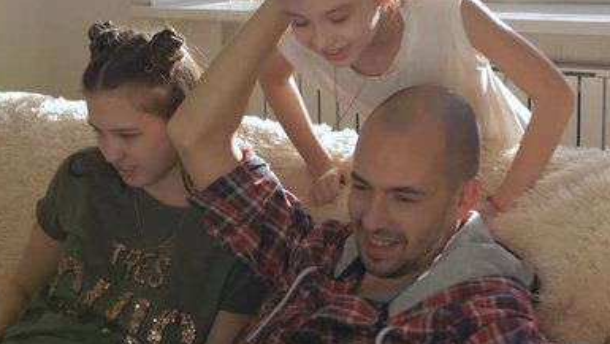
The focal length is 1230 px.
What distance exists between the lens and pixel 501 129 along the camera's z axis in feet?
6.72

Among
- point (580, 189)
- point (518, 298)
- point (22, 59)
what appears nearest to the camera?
point (518, 298)

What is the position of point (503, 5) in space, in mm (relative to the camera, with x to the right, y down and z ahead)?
(484, -406, 3043)

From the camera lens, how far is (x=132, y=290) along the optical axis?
1.90m

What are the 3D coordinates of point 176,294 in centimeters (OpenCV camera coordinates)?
(-20, 19, 186)

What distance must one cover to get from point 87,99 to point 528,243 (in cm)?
70

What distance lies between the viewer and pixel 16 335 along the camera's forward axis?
1.95 m

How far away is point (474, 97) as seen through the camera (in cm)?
201

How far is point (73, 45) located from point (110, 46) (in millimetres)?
1485

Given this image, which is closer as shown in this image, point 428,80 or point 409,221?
point 409,221

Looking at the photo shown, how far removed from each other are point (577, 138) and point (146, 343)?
1.21 m

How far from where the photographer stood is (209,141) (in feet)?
6.08

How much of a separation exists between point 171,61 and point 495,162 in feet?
1.76

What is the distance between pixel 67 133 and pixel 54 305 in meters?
0.52

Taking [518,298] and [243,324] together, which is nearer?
[518,298]

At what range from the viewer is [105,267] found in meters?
1.94

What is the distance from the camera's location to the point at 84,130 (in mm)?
2379

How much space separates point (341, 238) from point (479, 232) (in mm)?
224

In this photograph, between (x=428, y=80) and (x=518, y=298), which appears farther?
(x=428, y=80)

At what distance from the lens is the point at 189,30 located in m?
3.18

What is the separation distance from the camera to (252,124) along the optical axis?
2.28m

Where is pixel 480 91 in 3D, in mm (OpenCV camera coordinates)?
(285, -131, 2014)

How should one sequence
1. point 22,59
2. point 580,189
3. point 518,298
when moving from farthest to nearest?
point 22,59 > point 580,189 > point 518,298
